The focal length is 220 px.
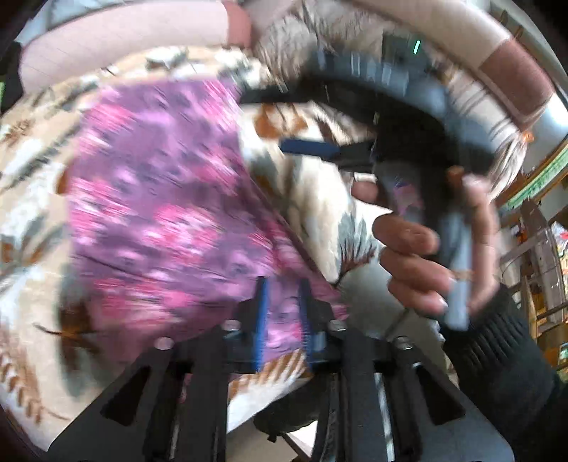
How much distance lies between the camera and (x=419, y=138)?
8.8cm

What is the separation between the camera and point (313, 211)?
0.277 metres

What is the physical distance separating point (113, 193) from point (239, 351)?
18.0 centimetres

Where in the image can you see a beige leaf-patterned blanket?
(32, 199)

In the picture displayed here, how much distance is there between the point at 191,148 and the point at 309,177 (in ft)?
0.536

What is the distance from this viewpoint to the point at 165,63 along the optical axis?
361mm

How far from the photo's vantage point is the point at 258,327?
77 millimetres

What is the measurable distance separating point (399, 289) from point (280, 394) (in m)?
0.179

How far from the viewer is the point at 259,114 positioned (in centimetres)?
36.0

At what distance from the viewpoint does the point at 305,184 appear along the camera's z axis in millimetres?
291

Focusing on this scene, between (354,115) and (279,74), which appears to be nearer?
(354,115)

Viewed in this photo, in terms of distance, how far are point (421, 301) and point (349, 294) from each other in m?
0.139

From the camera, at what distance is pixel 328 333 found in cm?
7.3

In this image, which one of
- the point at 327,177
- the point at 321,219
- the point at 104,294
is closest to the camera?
the point at 104,294

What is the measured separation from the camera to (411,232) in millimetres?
110

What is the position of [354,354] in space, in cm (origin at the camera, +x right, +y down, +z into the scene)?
(2.4, 4.0, 6.0)

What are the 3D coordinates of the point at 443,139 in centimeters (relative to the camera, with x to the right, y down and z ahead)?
(8.1, -4.6, 8.0)

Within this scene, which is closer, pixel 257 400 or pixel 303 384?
pixel 257 400
